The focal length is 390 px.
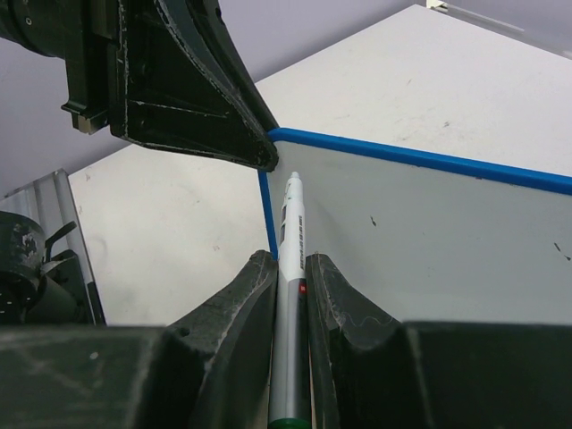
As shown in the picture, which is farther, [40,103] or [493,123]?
[40,103]

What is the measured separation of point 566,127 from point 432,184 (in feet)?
1.344

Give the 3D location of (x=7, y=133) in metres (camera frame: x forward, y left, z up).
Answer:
(0.558, 0.394, 0.115)

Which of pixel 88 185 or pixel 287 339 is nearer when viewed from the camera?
pixel 287 339

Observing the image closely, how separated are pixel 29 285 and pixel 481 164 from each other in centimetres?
35.6

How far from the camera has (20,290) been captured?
1.100 feet

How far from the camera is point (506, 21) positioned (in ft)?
2.124

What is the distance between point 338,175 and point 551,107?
445 mm

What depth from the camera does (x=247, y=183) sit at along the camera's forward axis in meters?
0.511

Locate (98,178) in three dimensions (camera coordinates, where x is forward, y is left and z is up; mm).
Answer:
(592, 281, 55)

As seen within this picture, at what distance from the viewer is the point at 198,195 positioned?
51.7 cm

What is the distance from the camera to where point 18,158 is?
584 mm

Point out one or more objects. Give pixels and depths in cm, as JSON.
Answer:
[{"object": "marker", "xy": [290, 233], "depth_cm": 15.1}]

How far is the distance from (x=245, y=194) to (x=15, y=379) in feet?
1.546

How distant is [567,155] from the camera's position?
1.408ft

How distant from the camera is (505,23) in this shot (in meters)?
0.646

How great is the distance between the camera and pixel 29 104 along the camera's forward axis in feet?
1.798

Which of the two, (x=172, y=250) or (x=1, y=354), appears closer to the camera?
(x=1, y=354)
